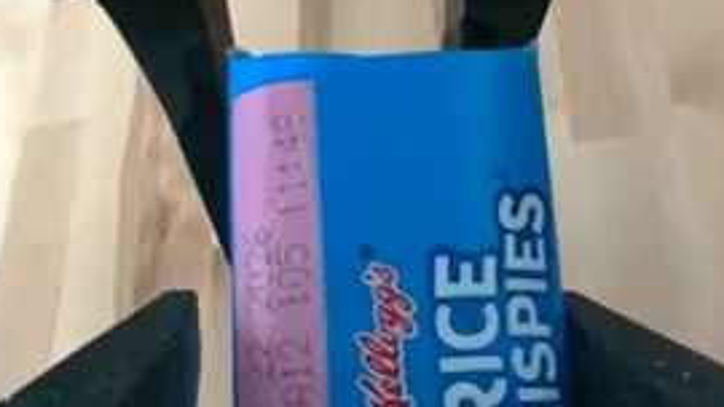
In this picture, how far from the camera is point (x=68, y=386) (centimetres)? Roughly 7.6cm.
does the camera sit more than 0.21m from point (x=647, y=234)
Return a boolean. True
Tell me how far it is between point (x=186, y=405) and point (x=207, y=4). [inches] Roughly 3.7in.
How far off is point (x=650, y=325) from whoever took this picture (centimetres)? Roughly 35.1cm.
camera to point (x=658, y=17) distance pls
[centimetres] Roughly 40.9cm.
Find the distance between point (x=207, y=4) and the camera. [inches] Roughly 6.5in.
